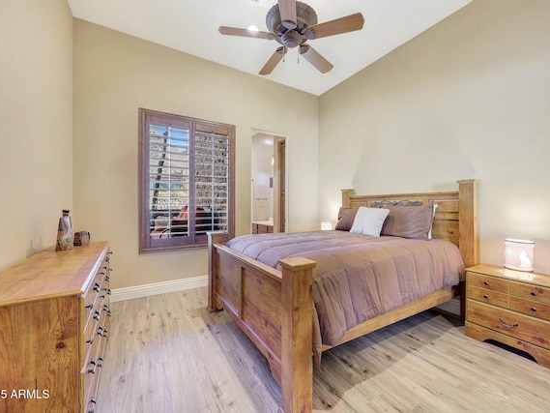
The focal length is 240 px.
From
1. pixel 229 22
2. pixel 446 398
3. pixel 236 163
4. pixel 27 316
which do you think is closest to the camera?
pixel 27 316

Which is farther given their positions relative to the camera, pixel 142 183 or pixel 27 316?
pixel 142 183

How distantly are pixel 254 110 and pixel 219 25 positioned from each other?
128cm

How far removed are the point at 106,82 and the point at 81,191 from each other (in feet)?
4.39

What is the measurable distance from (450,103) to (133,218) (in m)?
4.06

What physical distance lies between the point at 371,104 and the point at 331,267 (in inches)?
121

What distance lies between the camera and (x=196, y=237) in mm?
3501

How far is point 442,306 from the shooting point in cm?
269

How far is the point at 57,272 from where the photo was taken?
51.3 inches

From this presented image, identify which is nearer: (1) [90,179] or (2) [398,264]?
(2) [398,264]

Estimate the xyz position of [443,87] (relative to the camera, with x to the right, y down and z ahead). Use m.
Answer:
(1.99, -1.40, 2.73)

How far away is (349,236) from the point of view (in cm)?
272

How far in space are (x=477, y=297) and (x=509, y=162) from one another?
1.32 metres

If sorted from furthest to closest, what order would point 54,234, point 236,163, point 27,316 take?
point 236,163 > point 54,234 > point 27,316

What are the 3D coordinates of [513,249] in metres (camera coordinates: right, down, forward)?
(2.11, 0.37, 2.00)

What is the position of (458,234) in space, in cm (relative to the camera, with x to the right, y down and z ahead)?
(199, 30, 249)

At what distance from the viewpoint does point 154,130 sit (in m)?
3.26

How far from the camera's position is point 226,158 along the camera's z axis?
146 inches

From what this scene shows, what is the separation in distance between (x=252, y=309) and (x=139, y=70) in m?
3.27

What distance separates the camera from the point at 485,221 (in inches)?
92.3

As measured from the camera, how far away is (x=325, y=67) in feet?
9.05

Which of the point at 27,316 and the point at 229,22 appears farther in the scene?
the point at 229,22

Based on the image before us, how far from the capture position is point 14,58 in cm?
158
